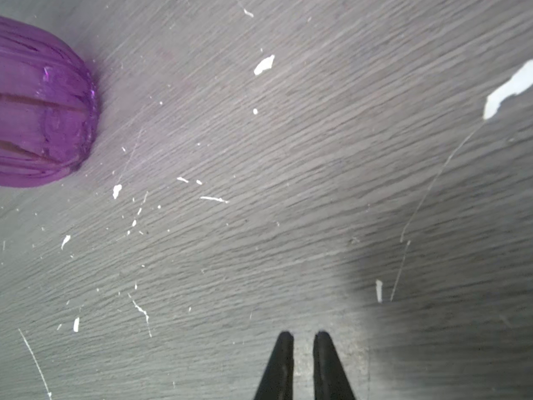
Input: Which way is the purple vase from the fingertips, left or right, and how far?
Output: Left 18.5 cm.
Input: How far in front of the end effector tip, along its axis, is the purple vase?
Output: 12.2 cm.
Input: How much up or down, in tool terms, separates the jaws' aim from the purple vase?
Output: Up 5.9 cm.
